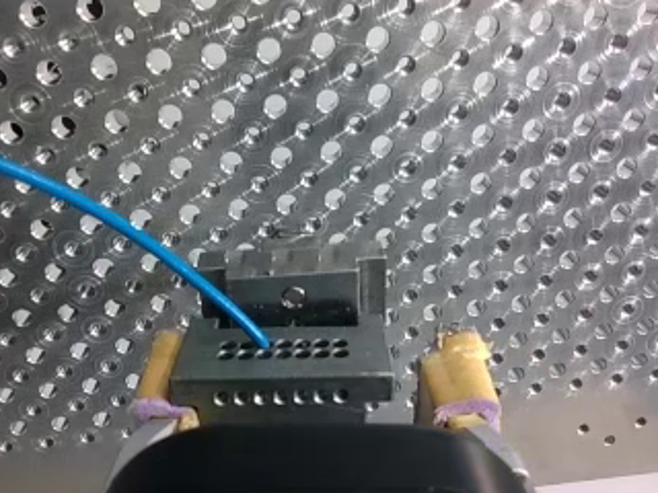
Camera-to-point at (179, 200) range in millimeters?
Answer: 250
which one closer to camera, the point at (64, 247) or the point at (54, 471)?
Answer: point at (64, 247)
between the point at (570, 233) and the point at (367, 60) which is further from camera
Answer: point at (570, 233)
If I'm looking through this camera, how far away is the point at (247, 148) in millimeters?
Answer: 244
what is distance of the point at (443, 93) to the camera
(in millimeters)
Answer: 242
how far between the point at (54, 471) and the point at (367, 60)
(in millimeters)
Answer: 248
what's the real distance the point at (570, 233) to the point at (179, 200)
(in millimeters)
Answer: 168
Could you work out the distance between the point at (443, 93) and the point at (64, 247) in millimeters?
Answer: 165
